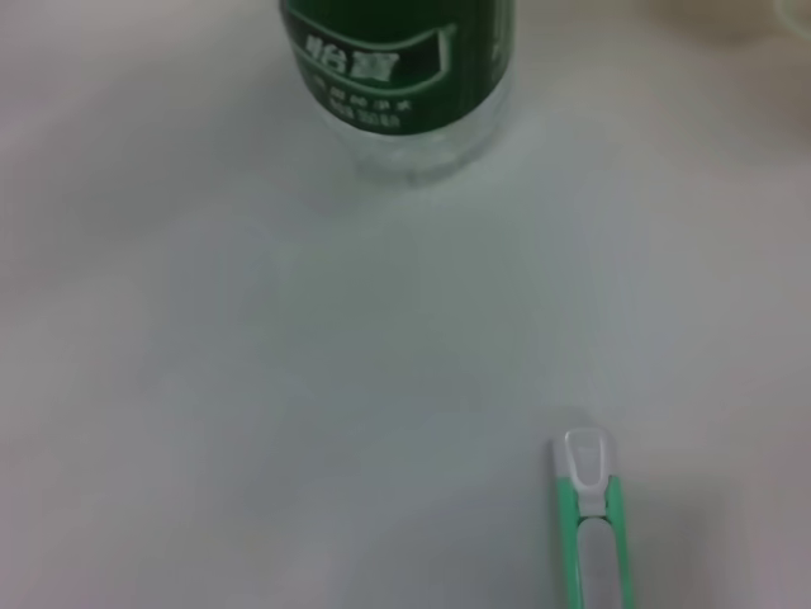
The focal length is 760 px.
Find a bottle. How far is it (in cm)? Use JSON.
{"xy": [401, 76], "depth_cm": 18.0}
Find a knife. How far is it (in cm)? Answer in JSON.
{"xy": [588, 514], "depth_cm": 18.9}
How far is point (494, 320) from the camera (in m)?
0.22
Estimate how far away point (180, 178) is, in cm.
23.8
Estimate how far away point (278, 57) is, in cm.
24.8
